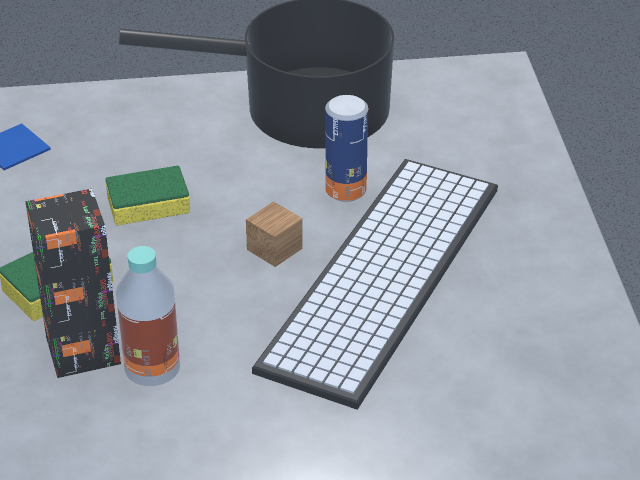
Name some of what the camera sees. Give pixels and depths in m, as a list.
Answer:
- tile [19,146]: 2.085 m
- cube [274,234]: 1.871 m

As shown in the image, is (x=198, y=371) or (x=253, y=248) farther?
(x=253, y=248)

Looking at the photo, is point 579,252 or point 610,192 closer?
point 579,252

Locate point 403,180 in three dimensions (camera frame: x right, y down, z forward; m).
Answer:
(0.107, -0.076, 2.005)

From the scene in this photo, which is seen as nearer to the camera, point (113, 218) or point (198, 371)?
point (198, 371)

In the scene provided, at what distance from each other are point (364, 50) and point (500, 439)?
0.71 m

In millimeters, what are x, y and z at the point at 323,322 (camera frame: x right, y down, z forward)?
(4, 95, 1797)

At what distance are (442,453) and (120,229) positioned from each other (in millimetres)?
536

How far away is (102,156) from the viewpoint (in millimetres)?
2074

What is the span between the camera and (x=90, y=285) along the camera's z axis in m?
1.68

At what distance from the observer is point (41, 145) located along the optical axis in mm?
2087

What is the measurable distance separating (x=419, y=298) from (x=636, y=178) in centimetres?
158.1

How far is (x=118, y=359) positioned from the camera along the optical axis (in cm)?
176.2

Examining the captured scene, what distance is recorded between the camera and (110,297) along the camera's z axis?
5.585 feet

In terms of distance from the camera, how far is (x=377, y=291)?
72.40 inches

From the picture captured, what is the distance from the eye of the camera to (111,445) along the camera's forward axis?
1.67m

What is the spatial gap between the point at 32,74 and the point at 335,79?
1743 mm

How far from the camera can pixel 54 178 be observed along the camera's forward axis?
2.04 m
